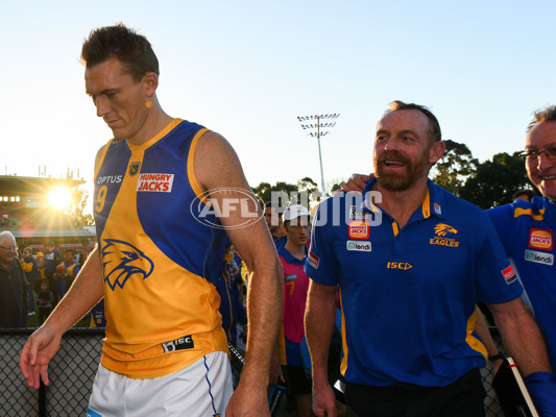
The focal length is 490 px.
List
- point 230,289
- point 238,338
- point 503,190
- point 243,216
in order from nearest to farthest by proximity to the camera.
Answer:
point 243,216 < point 230,289 < point 238,338 < point 503,190

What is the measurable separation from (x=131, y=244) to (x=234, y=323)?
3577mm

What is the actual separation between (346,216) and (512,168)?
47.6m

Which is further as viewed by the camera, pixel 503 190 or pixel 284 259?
pixel 503 190

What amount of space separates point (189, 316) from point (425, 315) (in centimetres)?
124

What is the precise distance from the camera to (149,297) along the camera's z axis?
1.97m

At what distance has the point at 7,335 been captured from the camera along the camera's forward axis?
504 centimetres

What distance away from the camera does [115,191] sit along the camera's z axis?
2175mm

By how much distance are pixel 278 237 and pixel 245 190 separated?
6.21m

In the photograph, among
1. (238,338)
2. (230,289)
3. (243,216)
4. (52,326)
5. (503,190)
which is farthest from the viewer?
(503,190)

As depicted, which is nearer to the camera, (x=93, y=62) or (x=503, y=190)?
(x=93, y=62)

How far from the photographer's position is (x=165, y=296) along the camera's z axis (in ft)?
6.43

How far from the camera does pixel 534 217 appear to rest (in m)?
2.60

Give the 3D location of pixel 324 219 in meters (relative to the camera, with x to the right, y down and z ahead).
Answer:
(0.28, 0.07, 2.91)

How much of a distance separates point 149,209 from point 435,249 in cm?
147

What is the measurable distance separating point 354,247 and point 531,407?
112 cm

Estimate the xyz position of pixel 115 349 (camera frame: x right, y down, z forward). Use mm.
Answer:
(-695, 604, 2093)

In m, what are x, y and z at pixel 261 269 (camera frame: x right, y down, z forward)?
(-0.06, 0.24, 1.88)

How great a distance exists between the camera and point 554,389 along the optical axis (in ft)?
7.32

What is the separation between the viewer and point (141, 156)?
2.19m

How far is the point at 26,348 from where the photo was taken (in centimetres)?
229

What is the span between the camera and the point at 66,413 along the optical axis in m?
4.82
